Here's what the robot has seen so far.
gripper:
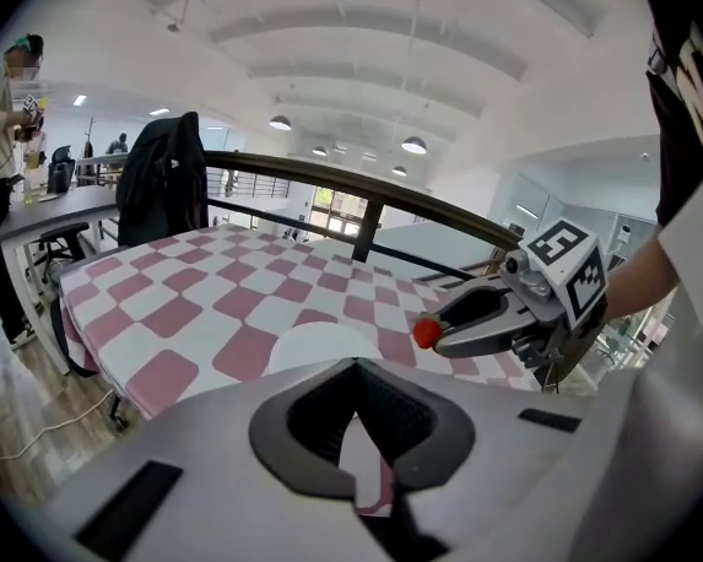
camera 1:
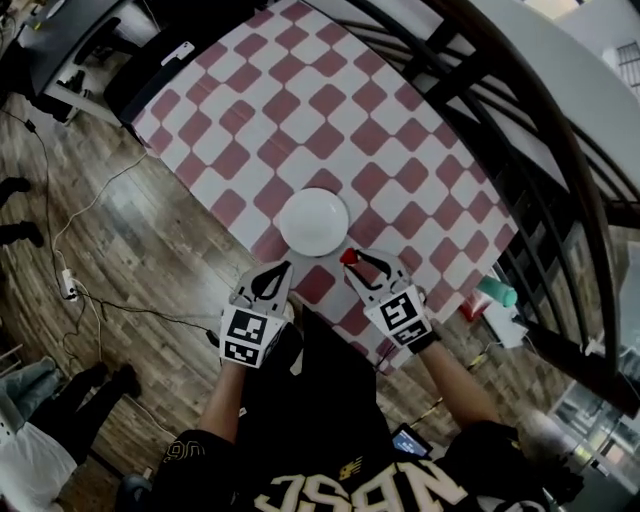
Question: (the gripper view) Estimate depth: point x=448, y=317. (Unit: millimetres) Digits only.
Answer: 201

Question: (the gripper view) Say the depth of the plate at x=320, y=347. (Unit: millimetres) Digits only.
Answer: 251

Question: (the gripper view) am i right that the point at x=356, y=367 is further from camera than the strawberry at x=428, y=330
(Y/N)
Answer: N

